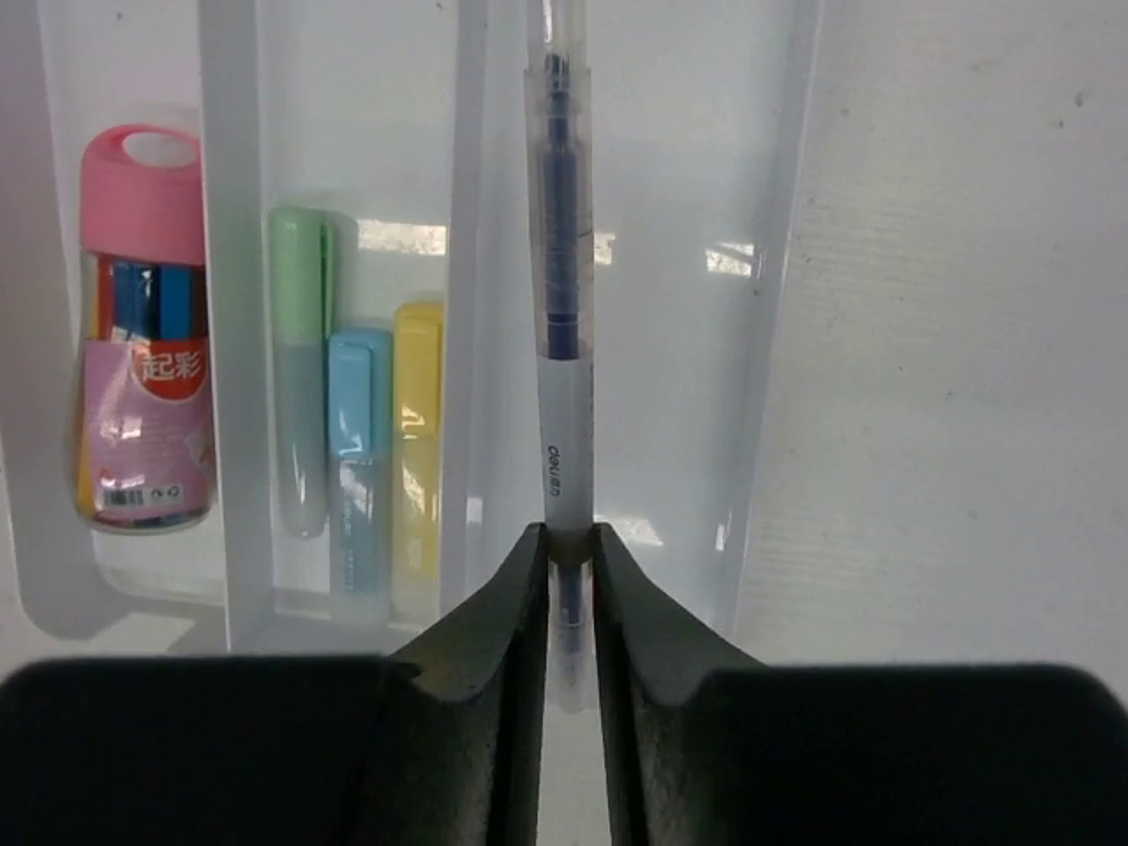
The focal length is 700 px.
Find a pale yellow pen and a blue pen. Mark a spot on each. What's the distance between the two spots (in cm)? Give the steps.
Pale yellow pen: pixel (416, 356), depth ≈ 23.6 cm
Blue pen: pixel (358, 423), depth ≈ 24.4 cm
Gap across the image ≈ 3.2 cm
Depth gap = 24.4 - 23.6 = 0.8 cm
Distance = √(gap across the image² + depth gap²) = √(3.2² + 0.8²) = 3.3 cm
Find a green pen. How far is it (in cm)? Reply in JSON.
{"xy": [300, 233], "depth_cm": 22.8}
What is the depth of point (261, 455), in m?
0.264
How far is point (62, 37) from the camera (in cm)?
23.4
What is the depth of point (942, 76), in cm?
21.4
